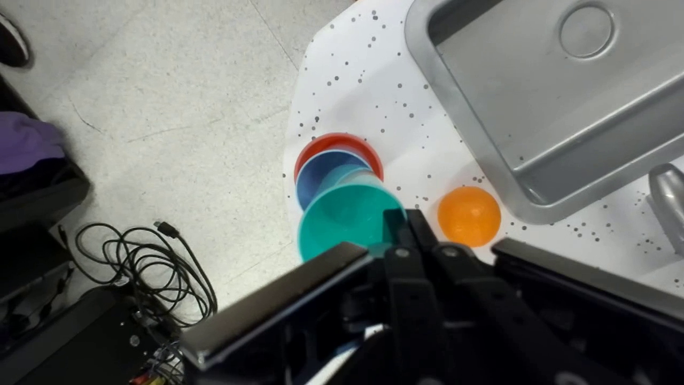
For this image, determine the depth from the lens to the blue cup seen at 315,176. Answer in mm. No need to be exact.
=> ~234 millimetres
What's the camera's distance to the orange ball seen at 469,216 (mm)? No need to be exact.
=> ~258 millimetres
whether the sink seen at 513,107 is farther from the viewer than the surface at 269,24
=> no
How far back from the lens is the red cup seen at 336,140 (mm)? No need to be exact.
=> ~252 millimetres
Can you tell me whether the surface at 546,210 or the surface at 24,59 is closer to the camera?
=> the surface at 546,210
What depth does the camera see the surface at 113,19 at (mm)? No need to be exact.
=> ~836 millimetres
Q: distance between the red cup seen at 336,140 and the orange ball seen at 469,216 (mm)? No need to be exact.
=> ~101 millimetres
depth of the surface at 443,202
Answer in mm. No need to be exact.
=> ~276 millimetres
